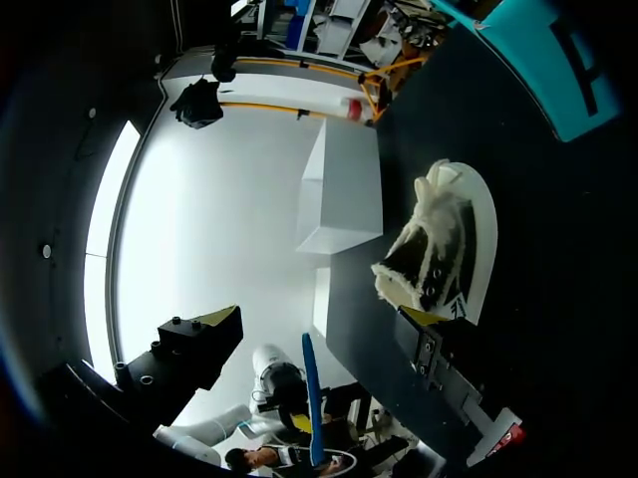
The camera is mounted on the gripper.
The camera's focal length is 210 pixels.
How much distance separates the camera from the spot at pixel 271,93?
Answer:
around 1.77 m
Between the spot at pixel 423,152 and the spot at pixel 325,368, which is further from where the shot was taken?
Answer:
the spot at pixel 325,368
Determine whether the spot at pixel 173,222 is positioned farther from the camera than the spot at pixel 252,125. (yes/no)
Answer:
no
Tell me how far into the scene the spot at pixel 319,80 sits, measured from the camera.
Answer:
around 1.65 m
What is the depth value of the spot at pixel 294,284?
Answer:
around 1.65 m
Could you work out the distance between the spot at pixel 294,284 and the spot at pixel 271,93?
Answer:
around 1.89 m
